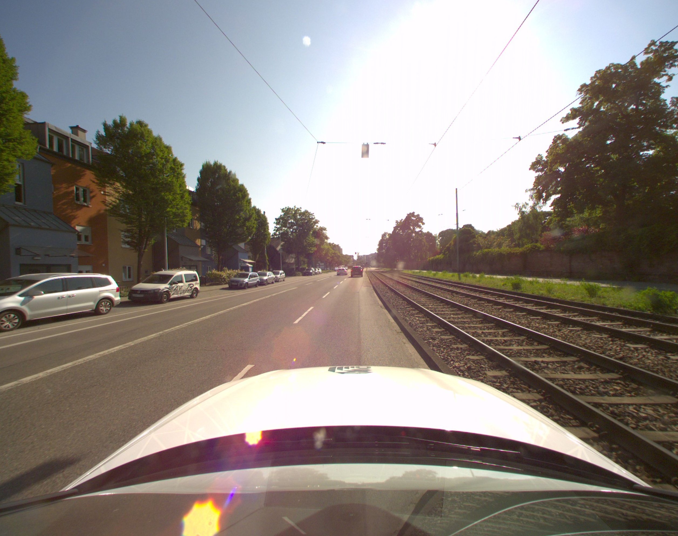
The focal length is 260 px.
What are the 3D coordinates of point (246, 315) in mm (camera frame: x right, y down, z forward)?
(-3094, 1553, 8855)

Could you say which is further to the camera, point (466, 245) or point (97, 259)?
point (466, 245)

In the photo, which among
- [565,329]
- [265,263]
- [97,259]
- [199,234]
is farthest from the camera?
[265,263]

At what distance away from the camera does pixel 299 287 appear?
20875mm

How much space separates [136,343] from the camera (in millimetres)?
5588

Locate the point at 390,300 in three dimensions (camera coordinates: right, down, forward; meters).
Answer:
(2.20, 1.39, 11.20)

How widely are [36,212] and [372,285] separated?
21.5m

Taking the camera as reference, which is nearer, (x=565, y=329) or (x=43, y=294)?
(x=565, y=329)

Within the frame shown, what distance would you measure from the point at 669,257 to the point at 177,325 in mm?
21450

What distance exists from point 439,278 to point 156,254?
1034 inches

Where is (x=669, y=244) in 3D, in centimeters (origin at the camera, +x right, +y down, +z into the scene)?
(1592, -113, 1217)

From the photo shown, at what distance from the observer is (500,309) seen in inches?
339

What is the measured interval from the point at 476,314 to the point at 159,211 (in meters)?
20.7

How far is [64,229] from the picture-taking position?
15.3m

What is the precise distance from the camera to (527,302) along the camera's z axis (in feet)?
33.2

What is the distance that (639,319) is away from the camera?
607cm

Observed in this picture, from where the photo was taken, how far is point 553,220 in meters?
21.0

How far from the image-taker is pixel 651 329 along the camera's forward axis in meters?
5.68

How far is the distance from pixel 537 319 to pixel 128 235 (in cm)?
2764

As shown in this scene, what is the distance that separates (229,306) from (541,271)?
2357cm

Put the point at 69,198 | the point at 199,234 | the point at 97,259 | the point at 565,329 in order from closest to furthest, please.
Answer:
the point at 565,329 → the point at 69,198 → the point at 97,259 → the point at 199,234

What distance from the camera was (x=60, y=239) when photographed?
1500cm

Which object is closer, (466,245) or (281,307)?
(281,307)
